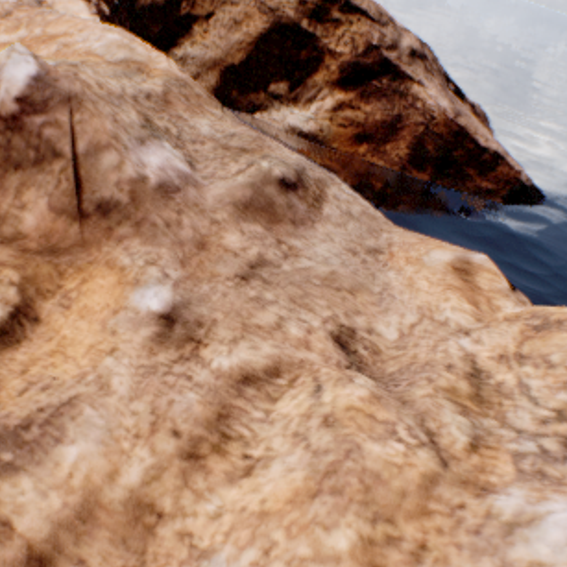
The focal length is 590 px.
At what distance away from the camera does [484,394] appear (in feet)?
31.6

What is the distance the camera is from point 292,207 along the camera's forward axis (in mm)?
12324

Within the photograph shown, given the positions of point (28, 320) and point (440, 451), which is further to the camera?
point (28, 320)

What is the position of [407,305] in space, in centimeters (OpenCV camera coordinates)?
(234, 45, 1148)

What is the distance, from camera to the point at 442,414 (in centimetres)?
887

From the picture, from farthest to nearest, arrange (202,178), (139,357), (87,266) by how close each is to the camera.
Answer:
(202,178), (87,266), (139,357)

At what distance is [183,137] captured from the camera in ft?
42.1

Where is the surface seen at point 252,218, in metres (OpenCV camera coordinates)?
(-0.65, -1.24, 11.75)

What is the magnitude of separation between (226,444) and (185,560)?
5.80 feet

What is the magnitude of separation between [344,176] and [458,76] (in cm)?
5050

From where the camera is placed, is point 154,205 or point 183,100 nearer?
point 154,205

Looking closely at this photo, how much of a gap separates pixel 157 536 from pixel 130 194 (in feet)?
20.0

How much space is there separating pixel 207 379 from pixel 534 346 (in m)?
5.72

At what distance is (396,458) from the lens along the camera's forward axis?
7898 millimetres

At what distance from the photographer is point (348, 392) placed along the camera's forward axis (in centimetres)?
883

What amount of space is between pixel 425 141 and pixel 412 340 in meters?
32.0

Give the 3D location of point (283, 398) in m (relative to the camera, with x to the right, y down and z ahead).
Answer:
(-0.02, 1.79, 9.08)

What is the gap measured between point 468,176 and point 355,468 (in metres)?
36.3

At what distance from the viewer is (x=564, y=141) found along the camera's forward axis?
64.6m

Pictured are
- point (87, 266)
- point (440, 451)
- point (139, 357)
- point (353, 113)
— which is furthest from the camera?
point (353, 113)

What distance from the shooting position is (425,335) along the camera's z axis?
35.7 feet

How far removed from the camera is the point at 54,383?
339 inches

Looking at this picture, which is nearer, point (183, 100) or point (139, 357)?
point (139, 357)
